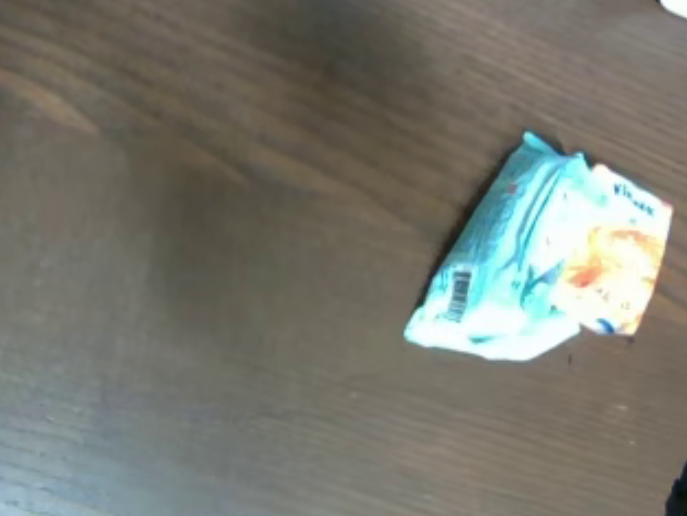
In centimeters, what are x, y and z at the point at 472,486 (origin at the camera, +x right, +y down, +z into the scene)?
(6.3, 11.0, 34.9)

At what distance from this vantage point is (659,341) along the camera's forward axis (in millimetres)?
389

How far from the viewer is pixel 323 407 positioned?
33.6 centimetres

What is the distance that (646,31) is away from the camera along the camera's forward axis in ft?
1.39

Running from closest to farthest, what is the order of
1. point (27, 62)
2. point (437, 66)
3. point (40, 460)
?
point (40, 460) < point (27, 62) < point (437, 66)

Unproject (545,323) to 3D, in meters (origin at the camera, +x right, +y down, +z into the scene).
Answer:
(0.097, 0.031, 0.346)

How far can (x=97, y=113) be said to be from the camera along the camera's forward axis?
33.1 cm

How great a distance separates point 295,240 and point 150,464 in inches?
4.78

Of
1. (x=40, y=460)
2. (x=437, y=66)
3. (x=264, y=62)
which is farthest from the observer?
(x=437, y=66)

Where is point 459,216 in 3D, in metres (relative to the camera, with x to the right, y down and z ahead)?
(0.060, -0.022, 0.371)

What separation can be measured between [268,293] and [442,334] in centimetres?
8.5

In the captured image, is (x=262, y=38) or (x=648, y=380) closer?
(x=262, y=38)

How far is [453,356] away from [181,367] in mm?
133

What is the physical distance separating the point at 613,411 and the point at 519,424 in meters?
0.06

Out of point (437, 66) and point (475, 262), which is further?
point (437, 66)

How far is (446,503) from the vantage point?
1.130ft

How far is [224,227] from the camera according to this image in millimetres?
338

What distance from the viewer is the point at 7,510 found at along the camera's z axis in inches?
11.60

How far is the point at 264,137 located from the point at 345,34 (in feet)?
0.24

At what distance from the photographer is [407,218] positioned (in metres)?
0.36

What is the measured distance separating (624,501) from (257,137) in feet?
0.86

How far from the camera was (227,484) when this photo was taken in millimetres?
320

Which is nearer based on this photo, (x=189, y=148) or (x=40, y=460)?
(x=40, y=460)
